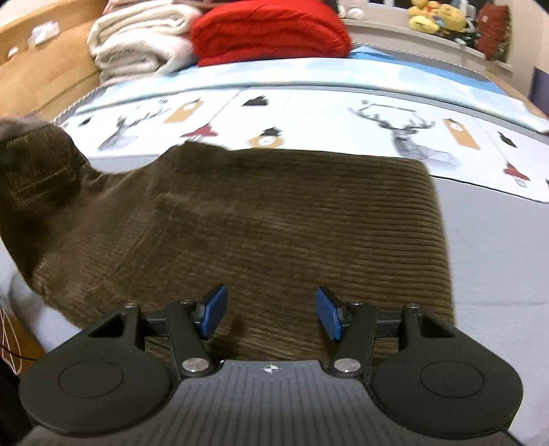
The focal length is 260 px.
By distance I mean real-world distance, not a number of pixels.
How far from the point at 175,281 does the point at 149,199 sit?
0.123 m

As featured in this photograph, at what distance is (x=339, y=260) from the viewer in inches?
8.35

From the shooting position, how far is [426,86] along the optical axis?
57.9 centimetres

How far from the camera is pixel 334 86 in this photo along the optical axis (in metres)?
0.577

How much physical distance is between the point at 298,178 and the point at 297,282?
111 mm

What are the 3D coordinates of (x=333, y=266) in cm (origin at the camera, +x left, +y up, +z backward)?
(-5.1, -3.0, -21.0)

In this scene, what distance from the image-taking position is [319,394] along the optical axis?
0.048 m

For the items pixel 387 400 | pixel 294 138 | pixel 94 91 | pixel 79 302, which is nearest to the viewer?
pixel 387 400

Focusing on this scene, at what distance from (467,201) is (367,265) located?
22.4 centimetres

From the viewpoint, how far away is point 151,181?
299 millimetres

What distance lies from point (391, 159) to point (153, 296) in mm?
276

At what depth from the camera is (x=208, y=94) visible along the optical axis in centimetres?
59.7

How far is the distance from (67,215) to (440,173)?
569 millimetres

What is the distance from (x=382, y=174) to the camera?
24.5 cm

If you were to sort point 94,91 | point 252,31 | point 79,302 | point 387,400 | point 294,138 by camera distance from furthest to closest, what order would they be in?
point 94,91
point 252,31
point 294,138
point 79,302
point 387,400

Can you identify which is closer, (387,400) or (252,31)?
(387,400)

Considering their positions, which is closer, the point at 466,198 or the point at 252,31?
the point at 466,198

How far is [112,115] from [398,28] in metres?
1.341

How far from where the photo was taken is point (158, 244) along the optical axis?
246 mm

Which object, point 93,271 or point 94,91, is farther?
point 94,91

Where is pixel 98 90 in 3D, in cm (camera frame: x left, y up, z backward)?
(87.4, 70.5, -92.7)

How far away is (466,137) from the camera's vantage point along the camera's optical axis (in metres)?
0.402

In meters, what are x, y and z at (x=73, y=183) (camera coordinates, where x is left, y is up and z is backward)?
(0.313, 0.073, -0.310)
